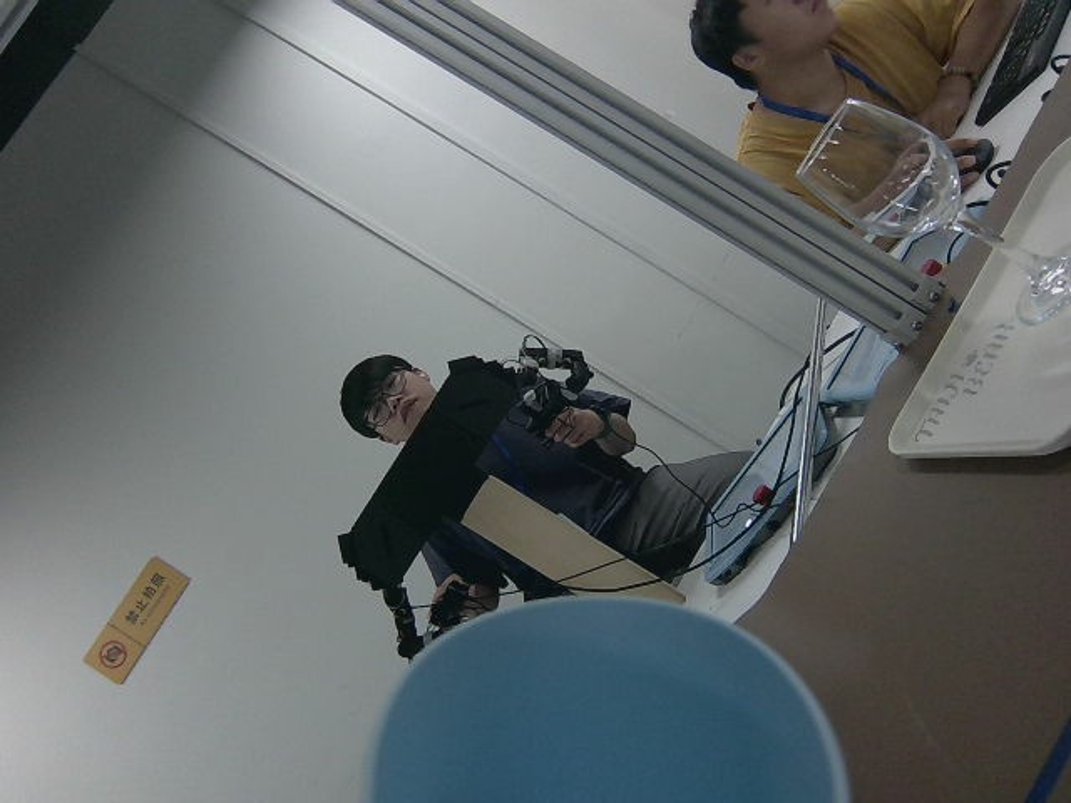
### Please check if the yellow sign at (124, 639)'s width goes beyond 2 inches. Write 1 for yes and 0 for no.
1

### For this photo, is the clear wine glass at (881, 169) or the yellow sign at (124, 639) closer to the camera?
The clear wine glass

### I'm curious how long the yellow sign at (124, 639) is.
15.1 inches

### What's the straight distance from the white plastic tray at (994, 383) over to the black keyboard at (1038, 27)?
40.0 inches

